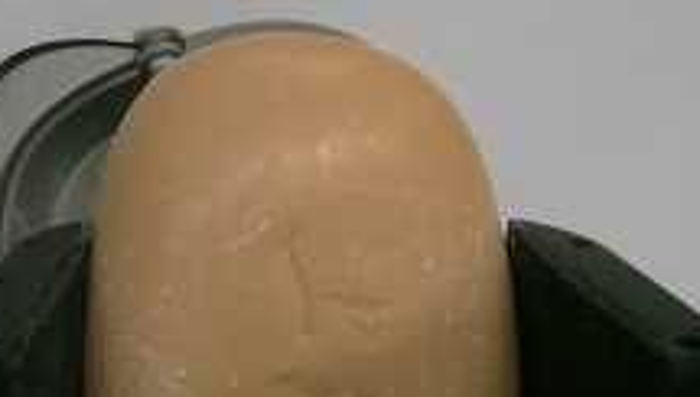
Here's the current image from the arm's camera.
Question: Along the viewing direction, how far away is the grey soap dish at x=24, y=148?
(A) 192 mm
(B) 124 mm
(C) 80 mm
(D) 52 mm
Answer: B

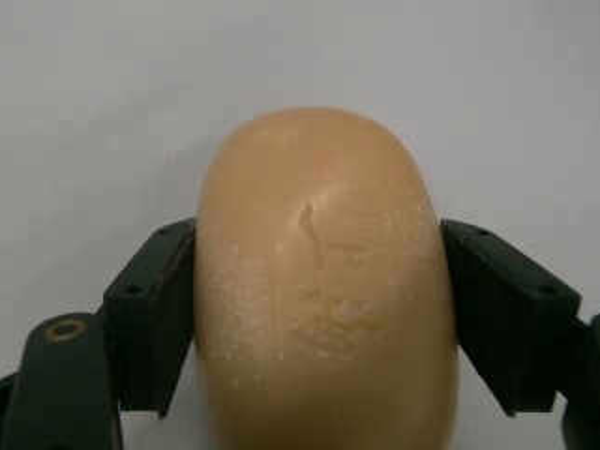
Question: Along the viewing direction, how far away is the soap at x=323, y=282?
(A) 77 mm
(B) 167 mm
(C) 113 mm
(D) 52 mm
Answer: A

